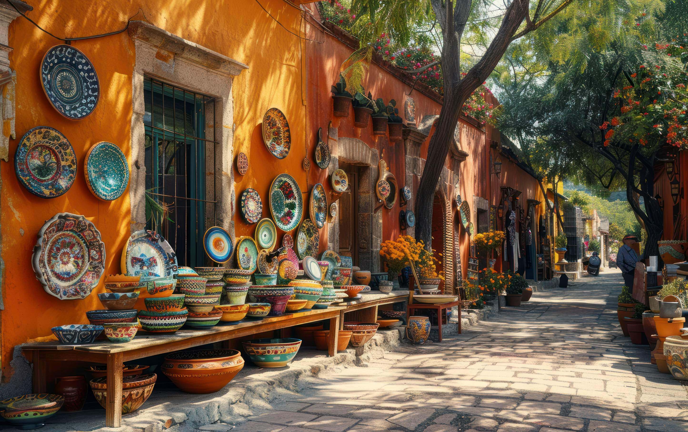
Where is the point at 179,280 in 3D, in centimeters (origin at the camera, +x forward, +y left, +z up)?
(401, 121, -47)

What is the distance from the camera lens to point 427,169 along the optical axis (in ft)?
28.2

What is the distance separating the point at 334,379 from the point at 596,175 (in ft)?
45.0

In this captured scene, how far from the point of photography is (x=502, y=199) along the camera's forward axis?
1523 cm

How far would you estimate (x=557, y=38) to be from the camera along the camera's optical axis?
10.6m

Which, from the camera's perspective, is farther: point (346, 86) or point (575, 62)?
point (575, 62)

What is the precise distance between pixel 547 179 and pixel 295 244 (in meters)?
13.1

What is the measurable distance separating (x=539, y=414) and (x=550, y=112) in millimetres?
12132

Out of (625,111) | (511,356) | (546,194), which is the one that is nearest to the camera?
(511,356)

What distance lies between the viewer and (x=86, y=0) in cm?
376

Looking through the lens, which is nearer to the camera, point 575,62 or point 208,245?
point 208,245

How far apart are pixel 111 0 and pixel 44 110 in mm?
1031

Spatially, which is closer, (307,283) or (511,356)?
(307,283)

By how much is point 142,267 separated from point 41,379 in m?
1.05

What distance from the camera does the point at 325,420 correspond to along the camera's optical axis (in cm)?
380

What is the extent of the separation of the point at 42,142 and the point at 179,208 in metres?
1.59

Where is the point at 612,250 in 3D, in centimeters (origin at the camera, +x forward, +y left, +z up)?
(3978, -1972, -253)

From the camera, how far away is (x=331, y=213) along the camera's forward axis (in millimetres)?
6824

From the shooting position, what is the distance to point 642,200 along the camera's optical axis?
26.1m

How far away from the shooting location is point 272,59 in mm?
5840

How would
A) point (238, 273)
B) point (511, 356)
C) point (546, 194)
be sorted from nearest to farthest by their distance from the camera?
point (238, 273) → point (511, 356) → point (546, 194)

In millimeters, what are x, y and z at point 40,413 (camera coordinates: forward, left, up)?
(3016, 1685, -1097)

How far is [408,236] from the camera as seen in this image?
8.15 meters
